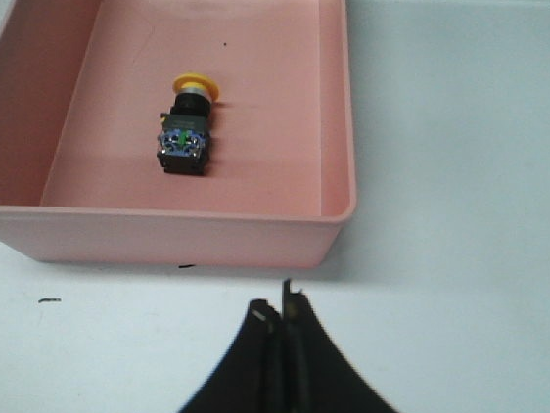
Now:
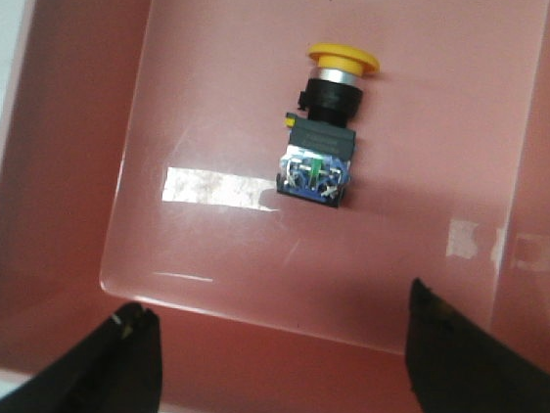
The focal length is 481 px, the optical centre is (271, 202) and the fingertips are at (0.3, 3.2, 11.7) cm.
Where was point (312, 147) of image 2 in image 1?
[178, 127]
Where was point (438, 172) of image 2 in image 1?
[271, 150]
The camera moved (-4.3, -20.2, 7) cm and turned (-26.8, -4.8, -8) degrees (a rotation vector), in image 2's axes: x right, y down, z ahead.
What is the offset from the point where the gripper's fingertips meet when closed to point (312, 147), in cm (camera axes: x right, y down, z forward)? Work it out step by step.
In image 1: (178, 127)
Lens distortion: small
With the camera's turn undone = (178, 127) rotated by (26.8, 4.8, 8) degrees = (236, -153)
Parallax in y = -153 - 147 = -300 px
Pixels from centre = -153 - 202 = -355 px
Depth = (focal length × move down - pixels from centre × move ahead) / parallax = (481 × (-20.2) - (-355) × 7) / (-300) = (-9716.2 - (-2485)) / (-300) = -7231.2 / (-300) = 24.1 cm
Right of the camera = (x - centre x) × depth / focal length = (312 - 271) × 24.1 / 481 = 2.1 cm
Down from the camera = (y - centre y) × depth / focal length = (147 - 202) × 24.1 / 481 = -2.8 cm
Offset = (right, down, depth) - fingertips = (2.1, -2.8, 24.1) - (0.3, 3.2, 11.7) = (1.8, -6.0, 12.4) cm
Between the fingers? no
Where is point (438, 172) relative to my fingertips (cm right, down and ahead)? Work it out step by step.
In image 1: (271, 150)
Lens distortion: small
With the camera's turn undone = (271, 150) rotated by (26.8, 4.8, 8) degrees = (342, -106)
Parallax in y = -106 - 172 = -278 px
Pixels from centre = -106 - 202 = -308 px
Depth = (focal length × move down - pixels from centre × move ahead) / parallax = (481 × (-20.2) - (-308) × 7) / (-278) = (-9716.2 - (-2156)) / (-278) = -7560.2 / (-278) = 27.2 cm
Right of the camera = (x - centre x) × depth / focal length = (438 - 271) × 27.2 / 481 = 9.4 cm
Down from the camera = (y - centre y) × depth / focal length = (172 - 202) × 27.2 / 481 = -1.7 cm
Offset = (right, down, depth) - fingertips = (9.4, -1.7, 27.2) - (0.3, 3.2, 11.7) = (9.1, -4.9, 15.5) cm
Between the fingers? no
